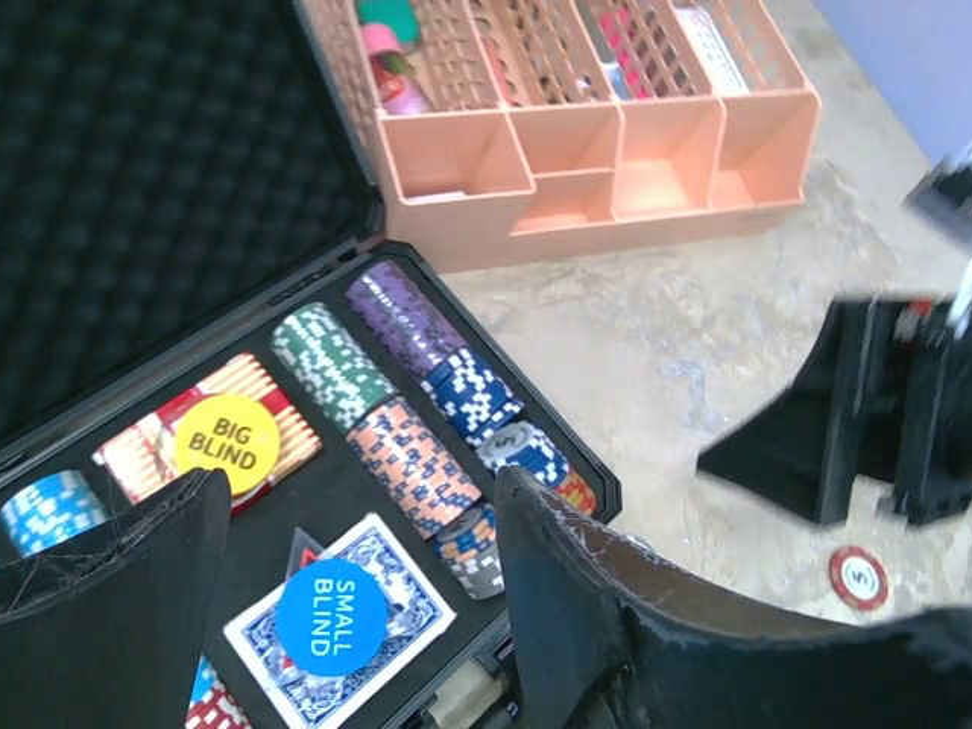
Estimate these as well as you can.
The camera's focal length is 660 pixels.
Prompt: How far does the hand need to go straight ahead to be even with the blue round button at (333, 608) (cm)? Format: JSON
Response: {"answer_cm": 3.7}

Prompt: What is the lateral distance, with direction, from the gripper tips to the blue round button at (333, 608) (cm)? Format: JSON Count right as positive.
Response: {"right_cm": -2.0}

